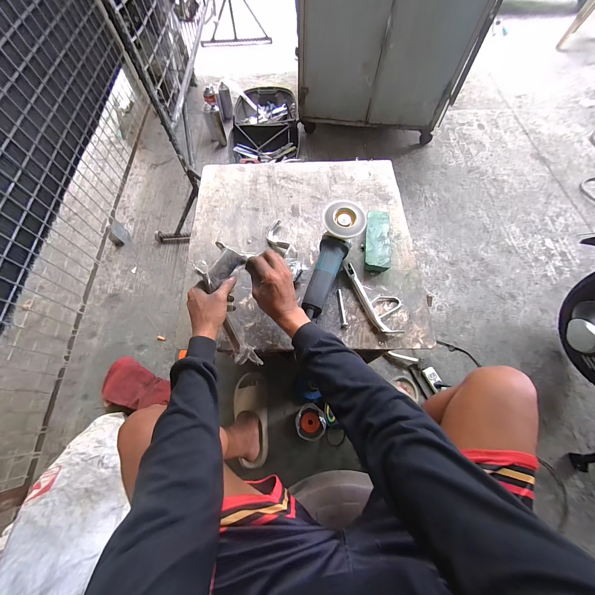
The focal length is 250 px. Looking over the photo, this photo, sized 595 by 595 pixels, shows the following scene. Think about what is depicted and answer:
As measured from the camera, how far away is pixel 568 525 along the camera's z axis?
32.08 inches

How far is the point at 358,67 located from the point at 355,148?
359 mm

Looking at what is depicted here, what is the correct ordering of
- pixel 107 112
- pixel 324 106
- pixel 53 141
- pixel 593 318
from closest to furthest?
pixel 593 318 < pixel 53 141 < pixel 107 112 < pixel 324 106

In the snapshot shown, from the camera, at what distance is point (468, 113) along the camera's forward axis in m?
1.731

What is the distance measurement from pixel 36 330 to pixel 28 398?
0.699 feet

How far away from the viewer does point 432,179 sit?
1.424 meters

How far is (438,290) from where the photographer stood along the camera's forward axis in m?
1.123

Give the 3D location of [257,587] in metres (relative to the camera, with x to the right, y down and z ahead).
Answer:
(-0.053, 0.385, 0.332)

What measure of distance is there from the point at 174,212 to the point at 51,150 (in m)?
0.475

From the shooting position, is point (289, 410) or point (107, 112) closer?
point (289, 410)

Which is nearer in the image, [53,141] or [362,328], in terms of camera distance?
[362,328]

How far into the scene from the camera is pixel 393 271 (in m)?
0.646

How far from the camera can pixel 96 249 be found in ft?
3.524

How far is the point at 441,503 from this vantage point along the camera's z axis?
0.234 meters

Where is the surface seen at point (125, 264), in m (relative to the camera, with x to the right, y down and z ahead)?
(-0.806, -0.152, 1.171)

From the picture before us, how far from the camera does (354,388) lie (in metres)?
0.370

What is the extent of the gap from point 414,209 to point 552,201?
81.6 cm

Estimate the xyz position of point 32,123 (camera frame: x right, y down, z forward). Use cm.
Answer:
(-87.6, -57.5, 82.7)

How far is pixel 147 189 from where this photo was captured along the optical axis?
1379mm

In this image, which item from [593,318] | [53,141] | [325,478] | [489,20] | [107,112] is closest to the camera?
[325,478]

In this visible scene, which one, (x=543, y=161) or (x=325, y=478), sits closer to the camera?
(x=325, y=478)

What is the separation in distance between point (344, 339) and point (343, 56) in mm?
1441

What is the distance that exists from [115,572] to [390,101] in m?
1.856
